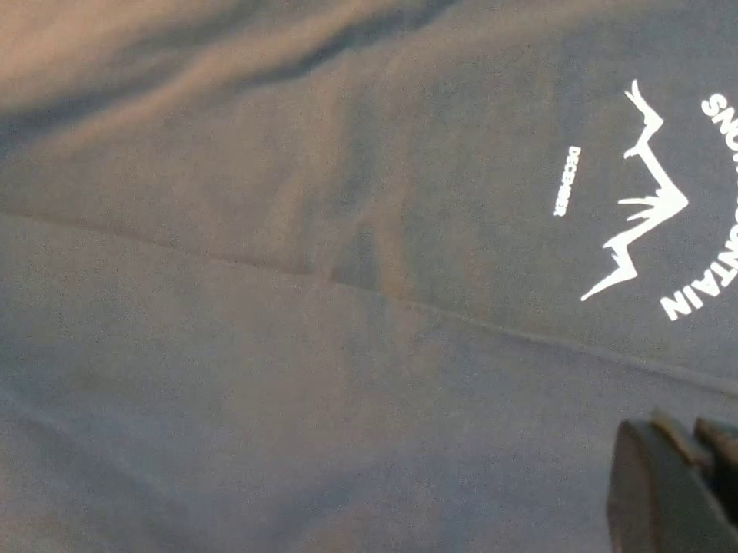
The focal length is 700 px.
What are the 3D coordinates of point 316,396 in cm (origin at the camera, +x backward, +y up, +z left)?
(-28.7, -4.9, 2.2)

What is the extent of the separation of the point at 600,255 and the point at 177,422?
0.615ft

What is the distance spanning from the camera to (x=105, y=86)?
13.19 inches

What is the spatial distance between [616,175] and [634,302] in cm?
5.3

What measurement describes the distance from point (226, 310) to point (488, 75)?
0.496ft

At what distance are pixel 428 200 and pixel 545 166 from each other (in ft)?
0.165

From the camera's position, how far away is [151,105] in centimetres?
32.9

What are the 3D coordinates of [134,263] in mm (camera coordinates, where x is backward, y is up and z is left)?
(-317, 6, 103)

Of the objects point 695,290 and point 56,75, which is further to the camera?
point 56,75

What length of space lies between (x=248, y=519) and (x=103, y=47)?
0.740 ft

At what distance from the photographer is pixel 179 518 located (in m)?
0.290

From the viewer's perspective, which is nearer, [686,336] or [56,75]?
[686,336]

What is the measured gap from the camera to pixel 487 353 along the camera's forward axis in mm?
276

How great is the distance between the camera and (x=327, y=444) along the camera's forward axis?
0.282 m

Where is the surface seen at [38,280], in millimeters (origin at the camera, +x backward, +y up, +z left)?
(-325, -2, 148)

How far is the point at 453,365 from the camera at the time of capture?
278 millimetres

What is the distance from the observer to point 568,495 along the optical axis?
25.7 cm

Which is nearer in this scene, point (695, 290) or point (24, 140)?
point (695, 290)

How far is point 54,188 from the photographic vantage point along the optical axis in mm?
332

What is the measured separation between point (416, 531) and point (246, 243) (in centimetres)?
13.9

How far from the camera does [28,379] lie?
1.043ft
